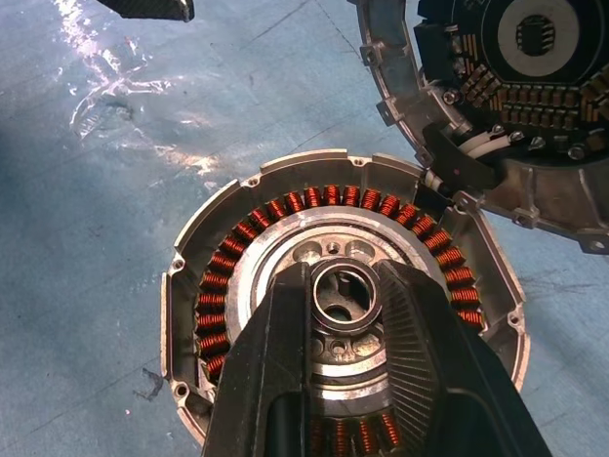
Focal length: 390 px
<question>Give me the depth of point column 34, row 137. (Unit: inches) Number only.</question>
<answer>7</answer>
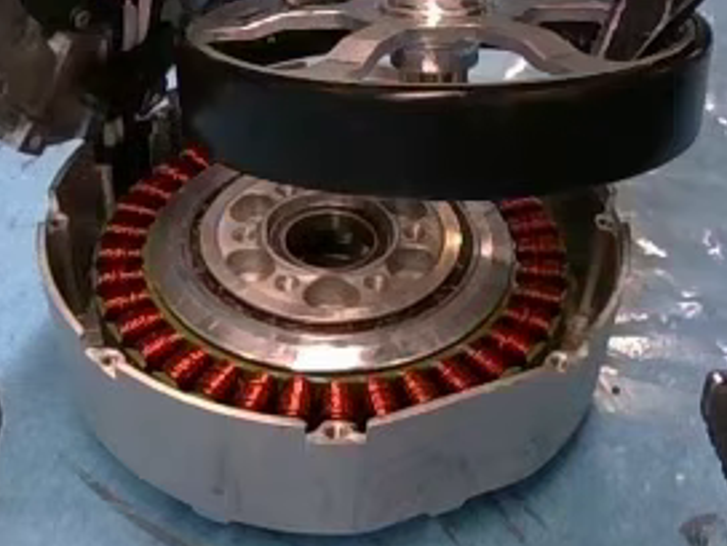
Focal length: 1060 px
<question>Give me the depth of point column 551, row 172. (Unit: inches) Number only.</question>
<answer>5</answer>
